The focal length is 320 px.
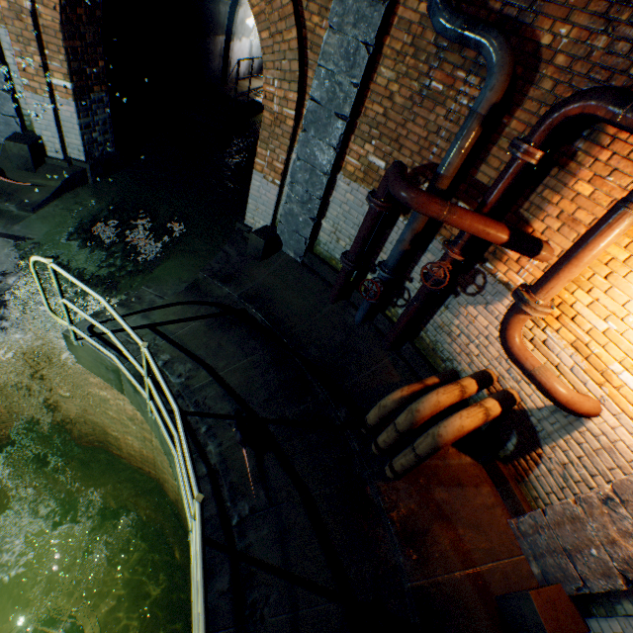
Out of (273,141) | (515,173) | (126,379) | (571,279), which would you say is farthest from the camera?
(273,141)

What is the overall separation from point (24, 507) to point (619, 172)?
50.4 ft

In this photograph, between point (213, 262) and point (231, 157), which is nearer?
point (213, 262)

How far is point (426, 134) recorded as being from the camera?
3.89m

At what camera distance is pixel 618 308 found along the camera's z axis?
2.83 metres

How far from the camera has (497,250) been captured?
12.0ft

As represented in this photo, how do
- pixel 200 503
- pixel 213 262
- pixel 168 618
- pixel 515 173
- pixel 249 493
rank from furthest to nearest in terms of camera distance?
1. pixel 168 618
2. pixel 213 262
3. pixel 249 493
4. pixel 515 173
5. pixel 200 503

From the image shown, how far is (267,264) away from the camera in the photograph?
5.82 metres

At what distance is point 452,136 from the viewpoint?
3697 millimetres

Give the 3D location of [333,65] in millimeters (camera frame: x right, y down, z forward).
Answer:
(220, -3187, 4023)

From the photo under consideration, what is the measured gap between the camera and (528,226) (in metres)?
3.35

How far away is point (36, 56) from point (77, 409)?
6.12 metres

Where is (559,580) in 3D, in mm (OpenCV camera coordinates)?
(2345, 2546, 3057)

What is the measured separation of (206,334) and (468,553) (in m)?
4.20

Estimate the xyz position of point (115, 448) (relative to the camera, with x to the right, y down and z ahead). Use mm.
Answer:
(-4670, 3064, 7344)

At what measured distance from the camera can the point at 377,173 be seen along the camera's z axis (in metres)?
4.48

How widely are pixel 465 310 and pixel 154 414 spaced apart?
4038mm

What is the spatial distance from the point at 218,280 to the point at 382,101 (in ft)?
11.7

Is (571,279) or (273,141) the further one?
(273,141)

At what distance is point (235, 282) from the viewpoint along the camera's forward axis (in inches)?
215

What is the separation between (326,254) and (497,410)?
355cm

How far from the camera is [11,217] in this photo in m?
5.08

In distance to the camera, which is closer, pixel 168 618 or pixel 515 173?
pixel 515 173
